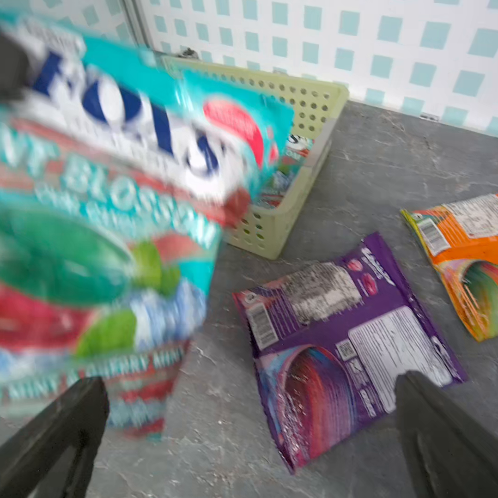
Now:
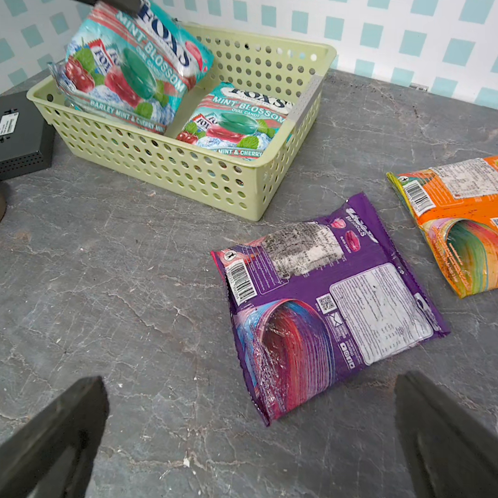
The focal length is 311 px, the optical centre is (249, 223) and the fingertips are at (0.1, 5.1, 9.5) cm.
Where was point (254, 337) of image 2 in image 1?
[277, 383]
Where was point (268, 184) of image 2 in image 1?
[285, 224]
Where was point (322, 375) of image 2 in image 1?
[343, 423]
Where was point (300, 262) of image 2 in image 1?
[319, 306]
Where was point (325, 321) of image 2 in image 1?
[346, 368]
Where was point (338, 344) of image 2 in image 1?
[358, 392]
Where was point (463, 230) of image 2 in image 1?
[478, 272]
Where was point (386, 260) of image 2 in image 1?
[403, 303]
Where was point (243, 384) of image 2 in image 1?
[267, 429]
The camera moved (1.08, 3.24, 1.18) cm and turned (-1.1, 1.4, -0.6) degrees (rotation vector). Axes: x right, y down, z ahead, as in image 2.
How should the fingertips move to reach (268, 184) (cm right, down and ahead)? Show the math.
Same point in image 1: (285, 224)
Lens distortion: small
Corrected for the turn = (285, 224) rotated by (1.1, -1.4, 0.6) degrees = (277, 218)
Parallax in y = 218 − 184 = 34 px
Pixels from centre = 218 − 223 = -5 px
Depth = (focal length × move down − pixels from centre × move ahead) ÷ parallax = (311 × 3.24 − (-5) × 1.18) ÷ 34 = (1007.64 − (-5.9)) ÷ 34 = 1013.54 ÷ 34 = 29.8 cm
Right of the camera ≈ 1.9 cm
Down from the camera ≈ -3.5 cm
From the fingertips = (right, down, depth) − fingertips = (1.9, -3.5, 29.8) − (0.1, 5.1, 9.5) = (1.8, -8.6, 20.3) cm
Between the fingers? no
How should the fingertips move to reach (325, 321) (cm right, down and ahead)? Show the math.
Same point in image 1: (346, 368)
Lens distortion: small, but non-square pixels can throw off triangulation
Depth ≈ 23.3 cm
Right of the camera ≈ 5.8 cm
Down from the camera ≈ 6.9 cm
From the fingertips = (right, down, depth) − fingertips = (5.8, 6.9, 23.3) − (0.1, 5.1, 9.5) = (5.7, 1.8, 13.8) cm
Between the fingers? no
